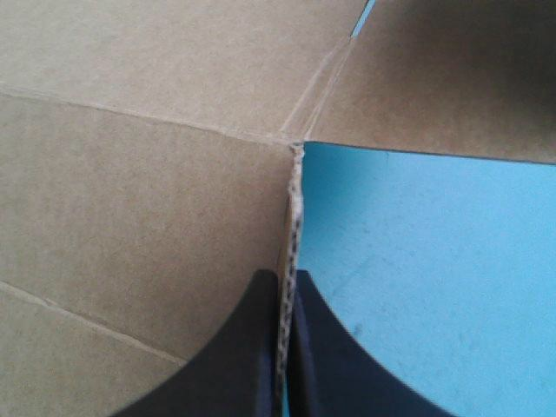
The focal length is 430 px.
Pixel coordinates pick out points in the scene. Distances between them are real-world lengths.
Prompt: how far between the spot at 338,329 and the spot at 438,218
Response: Looks like 0.304 m.

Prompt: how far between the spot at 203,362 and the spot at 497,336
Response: Looks like 0.340 m.

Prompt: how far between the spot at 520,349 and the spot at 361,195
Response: Looks like 0.173 m.

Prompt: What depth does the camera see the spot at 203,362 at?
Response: It's roughly 0.074 m from the lens.

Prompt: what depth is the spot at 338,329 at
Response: Maybe 0.086 m.

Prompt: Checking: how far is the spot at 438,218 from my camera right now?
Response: Roughly 0.364 m from the viewpoint.

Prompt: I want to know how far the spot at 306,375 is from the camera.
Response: 0.074 m.

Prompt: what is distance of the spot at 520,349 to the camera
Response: It's 0.343 m away.

